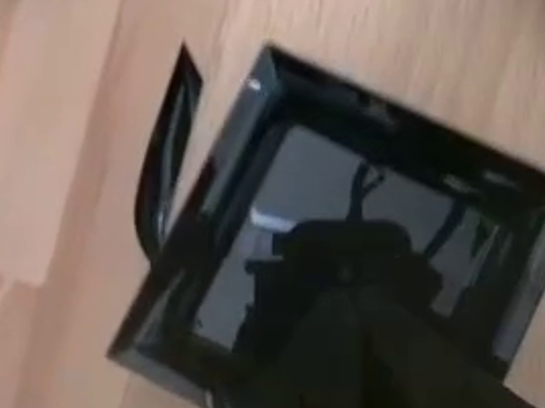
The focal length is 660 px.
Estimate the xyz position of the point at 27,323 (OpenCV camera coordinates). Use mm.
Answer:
(-103, 51, 280)

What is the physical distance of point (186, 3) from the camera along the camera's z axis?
0.291 m

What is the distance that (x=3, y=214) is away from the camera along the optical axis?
28.6cm

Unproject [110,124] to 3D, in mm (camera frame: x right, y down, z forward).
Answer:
(-70, -34, 287)

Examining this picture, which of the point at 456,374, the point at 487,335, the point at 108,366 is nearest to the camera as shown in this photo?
the point at 456,374

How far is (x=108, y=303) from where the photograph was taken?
278 mm

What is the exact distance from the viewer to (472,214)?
12.1 centimetres

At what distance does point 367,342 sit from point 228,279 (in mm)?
44

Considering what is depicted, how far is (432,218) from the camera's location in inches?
4.75

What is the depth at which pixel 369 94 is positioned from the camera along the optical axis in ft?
0.416

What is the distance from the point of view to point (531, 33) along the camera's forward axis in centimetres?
12.6

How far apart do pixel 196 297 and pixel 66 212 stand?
17.7cm

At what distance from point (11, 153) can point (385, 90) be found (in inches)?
8.33

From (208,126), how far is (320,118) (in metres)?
0.023

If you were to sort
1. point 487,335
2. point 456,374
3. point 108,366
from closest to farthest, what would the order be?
point 456,374, point 487,335, point 108,366

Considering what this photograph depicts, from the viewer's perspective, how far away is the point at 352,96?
127 millimetres

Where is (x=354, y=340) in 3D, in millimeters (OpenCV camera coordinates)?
(10, 17, 83)

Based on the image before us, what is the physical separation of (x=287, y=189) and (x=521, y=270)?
46 millimetres

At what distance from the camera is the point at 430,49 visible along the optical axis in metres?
0.127

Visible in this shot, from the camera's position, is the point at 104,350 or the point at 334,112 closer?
the point at 334,112

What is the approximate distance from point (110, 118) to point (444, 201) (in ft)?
0.651

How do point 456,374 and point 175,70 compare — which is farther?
point 175,70

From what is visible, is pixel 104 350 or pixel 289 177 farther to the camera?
pixel 104 350
